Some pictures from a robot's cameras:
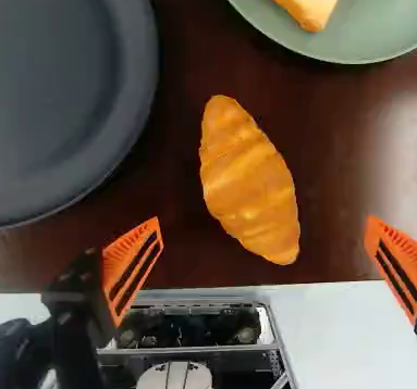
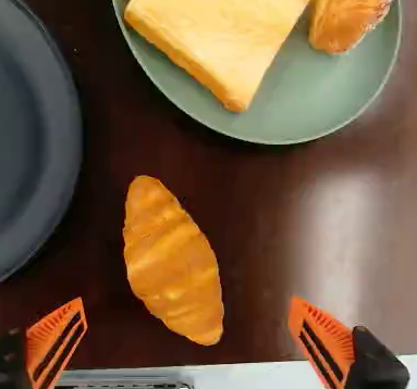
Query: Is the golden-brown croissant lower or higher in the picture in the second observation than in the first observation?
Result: lower
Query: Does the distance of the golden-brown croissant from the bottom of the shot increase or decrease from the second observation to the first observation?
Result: increase
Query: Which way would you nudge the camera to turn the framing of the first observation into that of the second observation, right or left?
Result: right
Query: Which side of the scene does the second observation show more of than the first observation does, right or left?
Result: right
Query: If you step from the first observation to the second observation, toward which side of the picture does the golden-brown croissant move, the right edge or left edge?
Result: left edge
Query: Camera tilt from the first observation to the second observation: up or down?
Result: up
